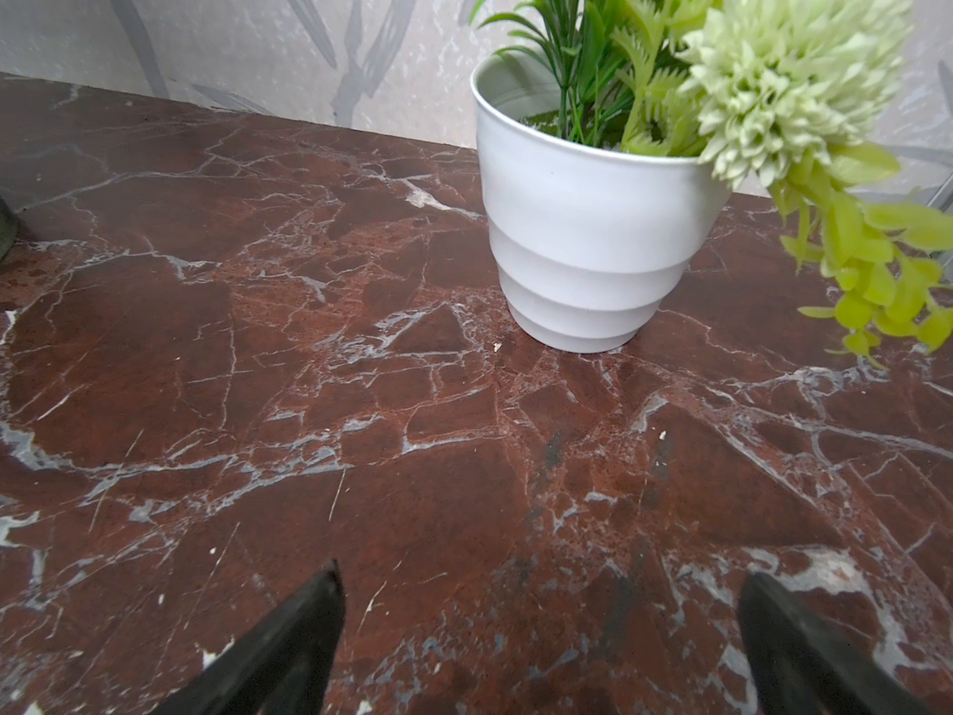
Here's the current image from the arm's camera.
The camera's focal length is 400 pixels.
* **forward end effector travel left to the white flower pot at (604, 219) (millimeters):** 101
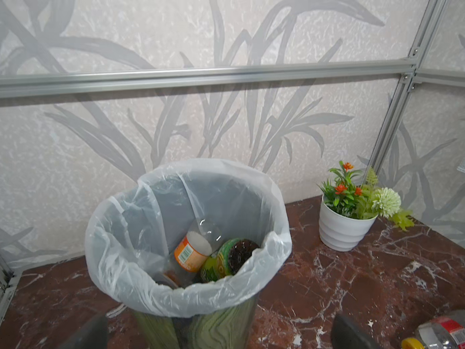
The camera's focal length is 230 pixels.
* **forward end effector travel left to the wavy green bin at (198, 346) (millimeters):** 109
